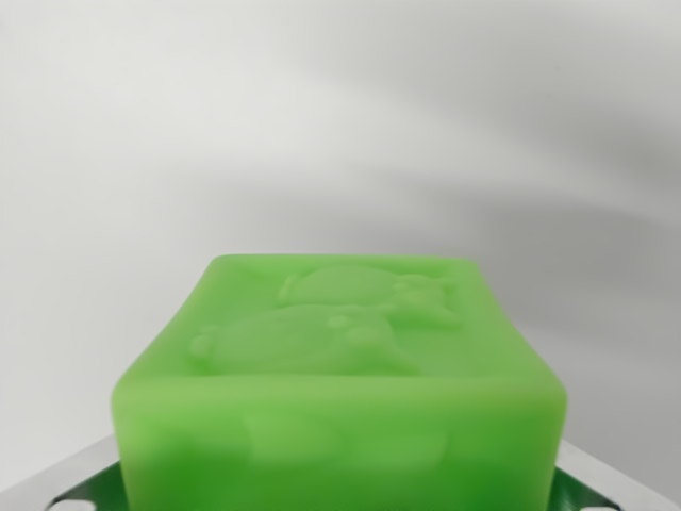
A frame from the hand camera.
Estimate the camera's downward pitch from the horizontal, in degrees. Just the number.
74
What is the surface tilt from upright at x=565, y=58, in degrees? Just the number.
90
